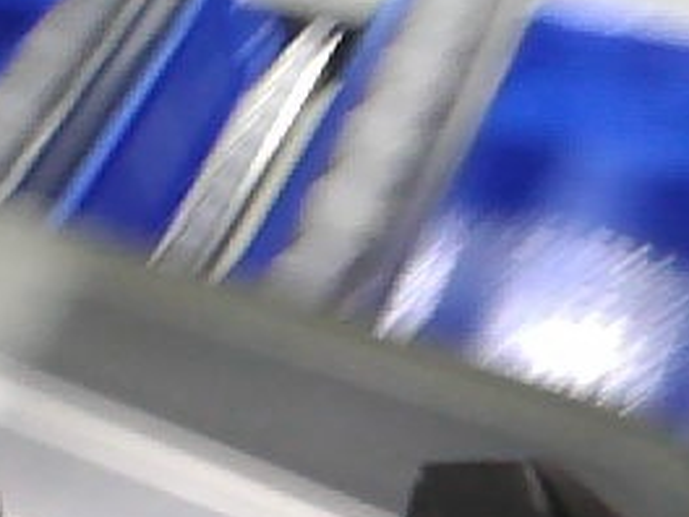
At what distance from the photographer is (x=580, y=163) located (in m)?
1.166

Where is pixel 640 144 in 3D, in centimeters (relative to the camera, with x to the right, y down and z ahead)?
(25.4, -10.0, 116.0)

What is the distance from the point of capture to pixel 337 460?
380 mm

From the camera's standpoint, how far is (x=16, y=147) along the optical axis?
0.489 meters

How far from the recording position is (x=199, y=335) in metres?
0.409

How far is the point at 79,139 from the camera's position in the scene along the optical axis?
1.691 ft

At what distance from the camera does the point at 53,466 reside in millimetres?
395

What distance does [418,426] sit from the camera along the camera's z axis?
1.238ft

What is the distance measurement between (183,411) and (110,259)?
0.059 metres

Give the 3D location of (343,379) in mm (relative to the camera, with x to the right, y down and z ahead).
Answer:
(-1, 36, 391)

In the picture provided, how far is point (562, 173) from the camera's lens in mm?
1163

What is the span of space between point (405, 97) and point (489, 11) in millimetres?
66

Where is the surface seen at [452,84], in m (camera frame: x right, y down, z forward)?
(0.042, -0.068, 0.512)

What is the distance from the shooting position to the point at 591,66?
1131mm
